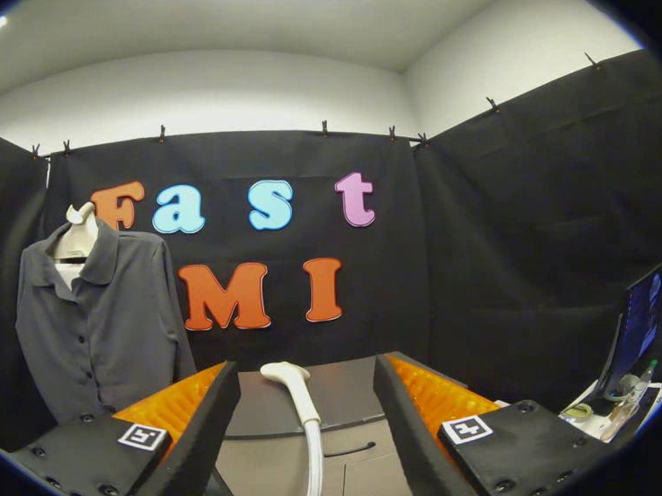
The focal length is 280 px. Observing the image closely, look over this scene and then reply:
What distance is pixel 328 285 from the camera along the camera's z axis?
52.35 inches

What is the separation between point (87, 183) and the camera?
3.157 feet

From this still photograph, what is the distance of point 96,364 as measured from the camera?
1.290 ft

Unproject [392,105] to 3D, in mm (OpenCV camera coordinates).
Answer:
(527, -1325, 1979)

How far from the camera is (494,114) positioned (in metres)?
1.040

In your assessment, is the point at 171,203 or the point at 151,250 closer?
the point at 151,250

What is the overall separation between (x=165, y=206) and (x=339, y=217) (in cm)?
83.2

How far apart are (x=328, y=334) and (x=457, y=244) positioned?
82.6cm

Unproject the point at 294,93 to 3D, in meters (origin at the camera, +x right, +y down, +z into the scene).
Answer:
(-0.236, -1.262, 1.698)

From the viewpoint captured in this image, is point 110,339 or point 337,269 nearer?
point 110,339

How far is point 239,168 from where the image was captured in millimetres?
1232

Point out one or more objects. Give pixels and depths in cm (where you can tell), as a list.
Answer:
- pale mannequin form [78,237]: 46.2 cm
- small cluttered table [600,425]
- dark screen [635,333]
- grey cabinet [341,447]
- black cloth wall [525,254]: 101.0 cm

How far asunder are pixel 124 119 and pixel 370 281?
1.906 m

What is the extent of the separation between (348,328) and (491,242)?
0.842 metres

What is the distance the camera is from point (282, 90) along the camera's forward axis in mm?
1668

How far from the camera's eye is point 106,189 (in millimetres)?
1002

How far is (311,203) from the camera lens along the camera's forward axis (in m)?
1.330

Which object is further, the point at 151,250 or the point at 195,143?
the point at 195,143
